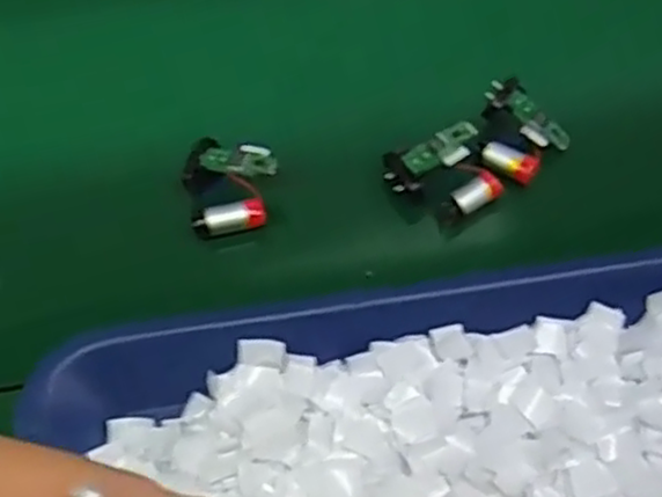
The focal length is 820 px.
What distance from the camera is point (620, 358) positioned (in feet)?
1.269

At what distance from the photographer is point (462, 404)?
0.378 meters

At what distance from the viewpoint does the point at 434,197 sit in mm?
457

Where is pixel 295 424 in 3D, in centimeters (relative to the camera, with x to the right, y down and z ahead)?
(-1.4, 8.0, 37.2)

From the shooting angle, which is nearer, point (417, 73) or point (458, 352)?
point (458, 352)

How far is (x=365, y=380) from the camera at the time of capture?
38.5 cm

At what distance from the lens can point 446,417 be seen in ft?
1.222

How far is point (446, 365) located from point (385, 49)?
28.2 cm

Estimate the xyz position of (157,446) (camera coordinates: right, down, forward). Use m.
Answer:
(-0.076, 0.089, 0.378)

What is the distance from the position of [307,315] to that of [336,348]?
0.021 metres

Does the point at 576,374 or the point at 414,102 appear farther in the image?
the point at 414,102

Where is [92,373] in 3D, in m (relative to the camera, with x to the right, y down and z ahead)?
(-0.102, 0.055, 0.374)

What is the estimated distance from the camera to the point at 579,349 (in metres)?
0.387

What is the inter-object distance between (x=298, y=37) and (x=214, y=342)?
29.6cm

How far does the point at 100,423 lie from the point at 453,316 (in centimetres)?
16.9

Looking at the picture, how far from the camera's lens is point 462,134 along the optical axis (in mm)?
458

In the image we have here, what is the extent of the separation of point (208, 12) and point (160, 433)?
344 millimetres

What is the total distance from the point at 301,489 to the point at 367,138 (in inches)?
12.53

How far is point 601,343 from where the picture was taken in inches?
15.23

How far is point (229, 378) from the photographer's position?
38.9 centimetres

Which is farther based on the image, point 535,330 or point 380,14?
point 380,14
